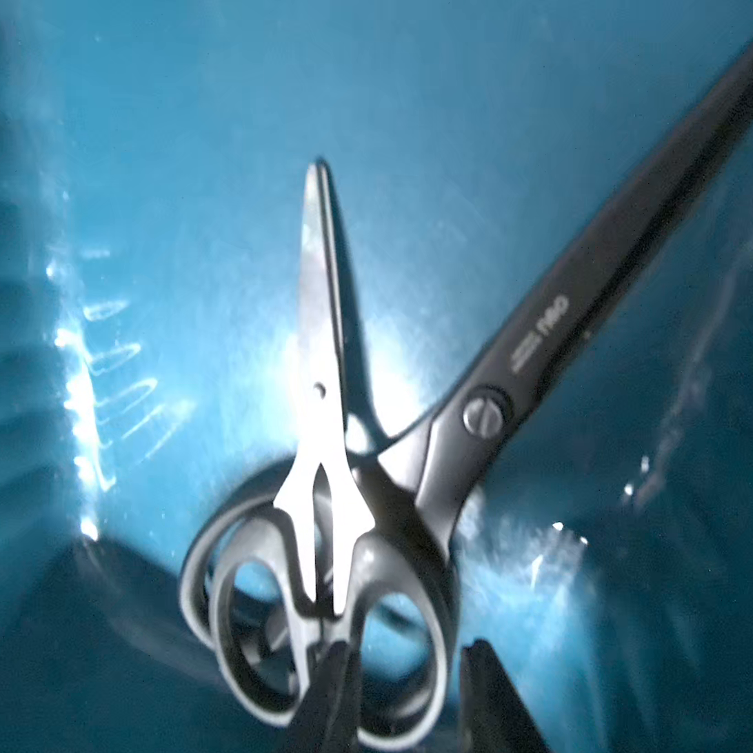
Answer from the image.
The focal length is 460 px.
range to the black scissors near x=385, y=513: 4.0 inches
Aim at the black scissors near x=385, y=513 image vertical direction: up
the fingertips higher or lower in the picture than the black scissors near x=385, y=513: lower
